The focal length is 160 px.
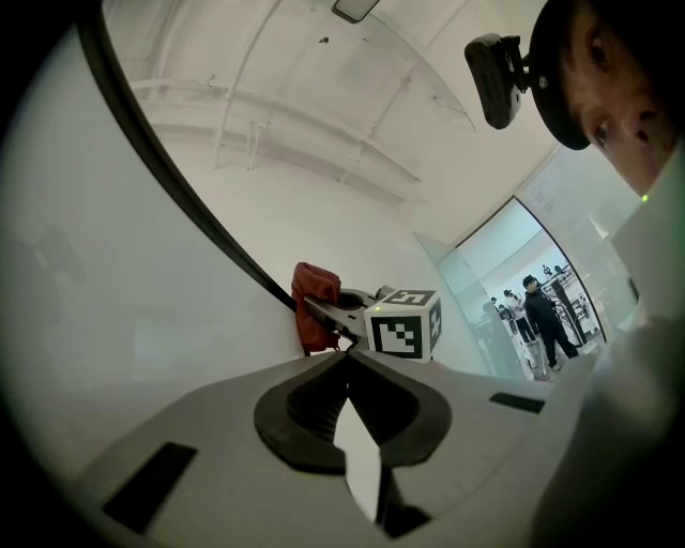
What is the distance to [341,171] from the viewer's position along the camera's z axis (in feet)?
6.263

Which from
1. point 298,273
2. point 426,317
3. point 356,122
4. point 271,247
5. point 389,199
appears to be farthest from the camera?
point 389,199

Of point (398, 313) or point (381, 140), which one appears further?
point (381, 140)

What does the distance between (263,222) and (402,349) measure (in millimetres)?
1219

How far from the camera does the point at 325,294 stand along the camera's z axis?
24.7 centimetres

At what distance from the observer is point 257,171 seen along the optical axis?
1.313m

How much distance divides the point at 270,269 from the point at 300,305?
0.765 meters

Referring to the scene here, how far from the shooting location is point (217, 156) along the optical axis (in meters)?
1.070

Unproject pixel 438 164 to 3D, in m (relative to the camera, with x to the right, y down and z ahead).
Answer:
(1.330, -1.540, 1.842)

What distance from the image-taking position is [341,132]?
4.804 feet

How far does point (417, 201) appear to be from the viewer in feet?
7.229

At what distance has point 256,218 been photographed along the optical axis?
105.8cm

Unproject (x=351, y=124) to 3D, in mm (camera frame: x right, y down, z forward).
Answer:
(81, -1637, 1409)

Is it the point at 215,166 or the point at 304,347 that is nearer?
the point at 304,347

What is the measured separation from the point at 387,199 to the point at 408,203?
329mm

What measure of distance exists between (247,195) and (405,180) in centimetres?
219.3

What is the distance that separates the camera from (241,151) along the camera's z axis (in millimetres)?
1271

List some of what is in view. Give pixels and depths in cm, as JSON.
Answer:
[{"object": "cloth", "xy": [309, 280], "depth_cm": 24.5}]
